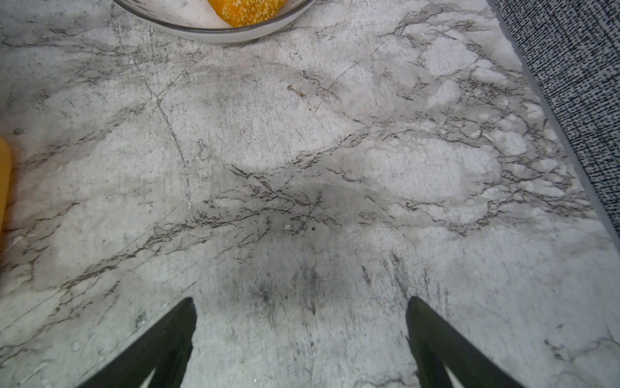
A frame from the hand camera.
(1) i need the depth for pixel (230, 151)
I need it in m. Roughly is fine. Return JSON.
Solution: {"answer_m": 0.18}
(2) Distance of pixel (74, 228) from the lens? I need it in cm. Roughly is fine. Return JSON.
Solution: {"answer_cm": 15}
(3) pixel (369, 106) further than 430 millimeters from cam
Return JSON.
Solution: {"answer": false}
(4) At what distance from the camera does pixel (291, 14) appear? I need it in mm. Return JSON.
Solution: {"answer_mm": 165}
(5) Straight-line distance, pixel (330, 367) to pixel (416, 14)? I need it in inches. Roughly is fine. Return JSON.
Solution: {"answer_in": 12}
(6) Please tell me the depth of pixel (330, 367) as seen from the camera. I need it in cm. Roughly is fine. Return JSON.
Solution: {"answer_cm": 14}
